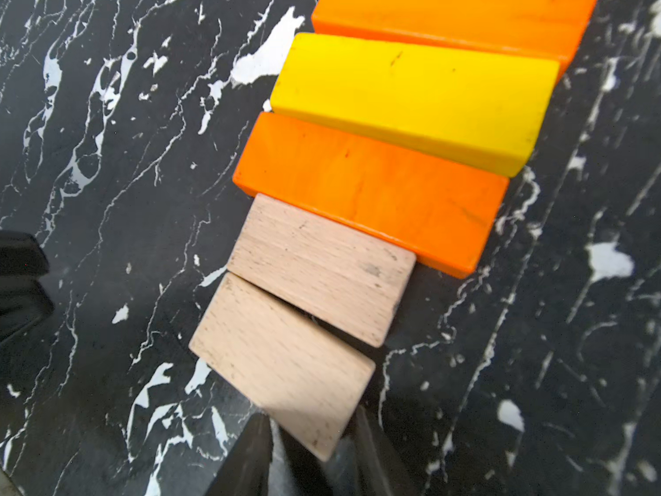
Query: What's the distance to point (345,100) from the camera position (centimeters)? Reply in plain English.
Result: The camera sees point (345,100) at a depth of 10.8 cm.
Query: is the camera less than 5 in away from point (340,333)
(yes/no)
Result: Yes
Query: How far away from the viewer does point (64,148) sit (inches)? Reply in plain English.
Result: In camera coordinates, point (64,148) has a depth of 6.3 in.
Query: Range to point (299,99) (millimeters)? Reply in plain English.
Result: In camera coordinates, point (299,99) has a depth of 112 mm.
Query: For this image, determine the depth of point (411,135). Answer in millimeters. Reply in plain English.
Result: In this image, the depth of point (411,135) is roughly 100 mm.
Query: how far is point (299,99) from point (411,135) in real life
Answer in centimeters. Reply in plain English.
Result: The distance from point (411,135) to point (299,99) is 4.4 cm.
